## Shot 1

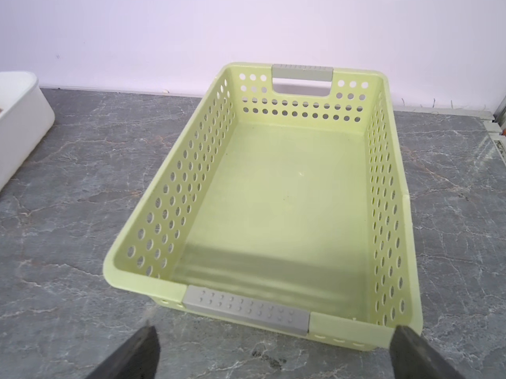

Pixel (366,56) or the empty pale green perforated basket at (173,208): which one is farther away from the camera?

Pixel (366,56).

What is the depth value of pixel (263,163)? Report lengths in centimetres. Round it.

35 cm.

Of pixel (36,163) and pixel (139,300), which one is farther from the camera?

Pixel (36,163).

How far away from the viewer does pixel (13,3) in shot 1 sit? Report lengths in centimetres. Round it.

47 cm.

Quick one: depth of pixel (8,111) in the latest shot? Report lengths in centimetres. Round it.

36 cm.

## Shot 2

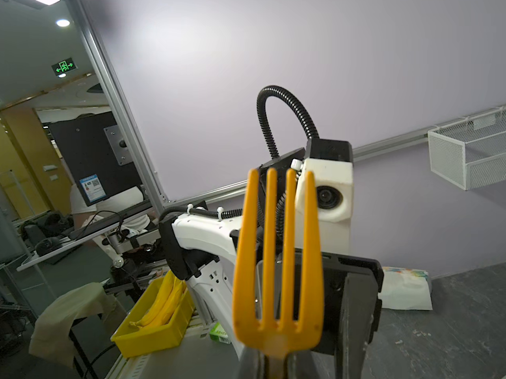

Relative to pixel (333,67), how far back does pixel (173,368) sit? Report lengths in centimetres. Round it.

11 cm.

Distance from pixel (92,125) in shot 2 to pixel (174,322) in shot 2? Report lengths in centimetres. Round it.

61 cm.

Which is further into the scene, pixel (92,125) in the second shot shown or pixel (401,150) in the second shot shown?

Pixel (92,125) in the second shot shown.

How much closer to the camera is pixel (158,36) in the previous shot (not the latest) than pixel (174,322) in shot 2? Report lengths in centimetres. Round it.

37 cm.

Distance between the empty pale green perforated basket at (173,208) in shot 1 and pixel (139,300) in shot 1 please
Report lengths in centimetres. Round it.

9 cm.

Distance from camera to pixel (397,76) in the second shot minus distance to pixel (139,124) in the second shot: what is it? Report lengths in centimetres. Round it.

-12 cm.

